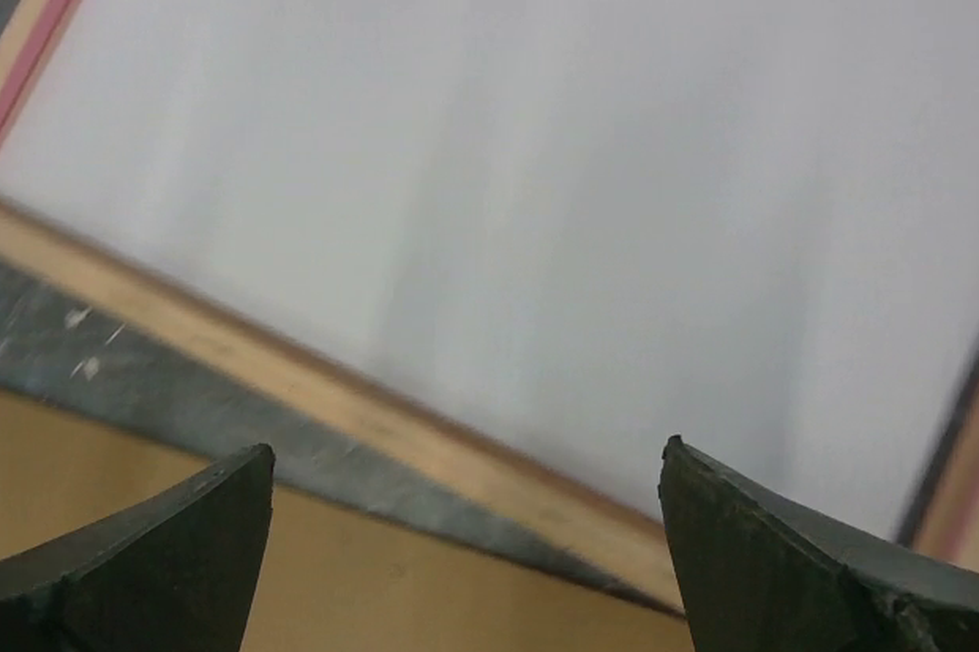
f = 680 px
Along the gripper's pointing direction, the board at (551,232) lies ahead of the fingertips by 121 millimetres.
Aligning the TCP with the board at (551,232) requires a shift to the right.
